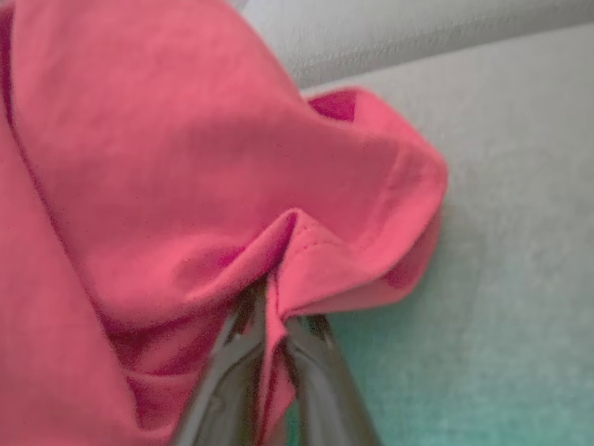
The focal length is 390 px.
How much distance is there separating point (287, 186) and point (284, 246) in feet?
0.066

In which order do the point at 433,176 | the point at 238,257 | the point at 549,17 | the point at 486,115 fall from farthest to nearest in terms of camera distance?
the point at 549,17 → the point at 486,115 → the point at 433,176 → the point at 238,257

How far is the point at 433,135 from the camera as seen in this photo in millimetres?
177

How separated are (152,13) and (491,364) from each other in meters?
0.139

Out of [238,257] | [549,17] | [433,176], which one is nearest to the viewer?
[238,257]

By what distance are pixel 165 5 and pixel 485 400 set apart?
0.144m

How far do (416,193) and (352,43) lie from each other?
34.6cm

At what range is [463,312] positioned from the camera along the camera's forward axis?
0.109m

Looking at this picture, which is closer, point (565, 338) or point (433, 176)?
point (565, 338)

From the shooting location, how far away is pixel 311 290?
3.45 inches

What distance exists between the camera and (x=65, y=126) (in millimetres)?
102

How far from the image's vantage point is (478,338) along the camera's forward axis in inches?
4.04

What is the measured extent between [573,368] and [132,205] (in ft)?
0.381

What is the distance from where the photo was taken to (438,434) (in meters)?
0.088

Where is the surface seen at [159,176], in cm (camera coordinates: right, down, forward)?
(-3.7, -1.2, 10.3)

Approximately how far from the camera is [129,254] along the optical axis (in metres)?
0.101

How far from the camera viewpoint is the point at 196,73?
11.3 centimetres

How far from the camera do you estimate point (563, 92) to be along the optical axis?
0.181 meters

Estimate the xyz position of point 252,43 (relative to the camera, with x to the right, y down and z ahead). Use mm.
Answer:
(-14, -57, 127)

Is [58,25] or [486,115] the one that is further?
[486,115]

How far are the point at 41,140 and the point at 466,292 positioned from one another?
12.4cm

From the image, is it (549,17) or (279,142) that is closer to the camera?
(279,142)

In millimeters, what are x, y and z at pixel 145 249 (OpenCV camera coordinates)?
(-40, 7, 102)
